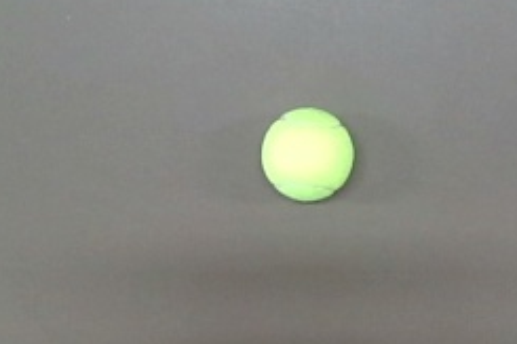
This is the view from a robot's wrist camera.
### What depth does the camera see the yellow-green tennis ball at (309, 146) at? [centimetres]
56.7 cm from the camera.

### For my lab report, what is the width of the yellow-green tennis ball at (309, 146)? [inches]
I'd put it at 2.5 in.

